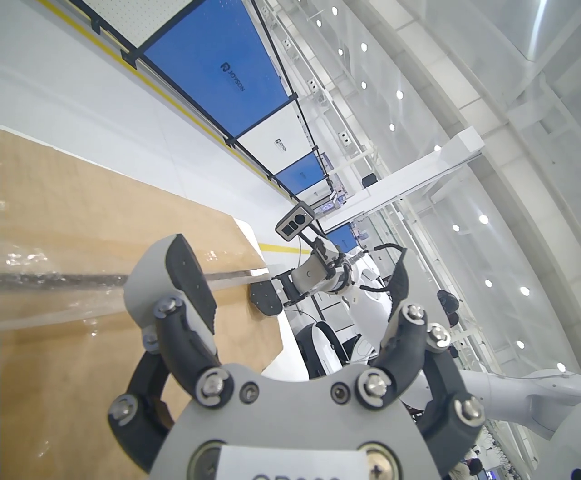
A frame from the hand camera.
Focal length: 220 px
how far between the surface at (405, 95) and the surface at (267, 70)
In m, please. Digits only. 4.47
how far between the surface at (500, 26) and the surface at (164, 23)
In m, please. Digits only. 4.92
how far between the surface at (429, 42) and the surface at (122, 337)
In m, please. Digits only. 6.57
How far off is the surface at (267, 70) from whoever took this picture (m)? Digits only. 2.36
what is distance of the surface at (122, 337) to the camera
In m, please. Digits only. 0.14
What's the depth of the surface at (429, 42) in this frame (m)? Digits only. 4.20
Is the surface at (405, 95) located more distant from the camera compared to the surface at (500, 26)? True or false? true
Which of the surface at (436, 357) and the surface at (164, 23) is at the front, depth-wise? surface at (436, 357)
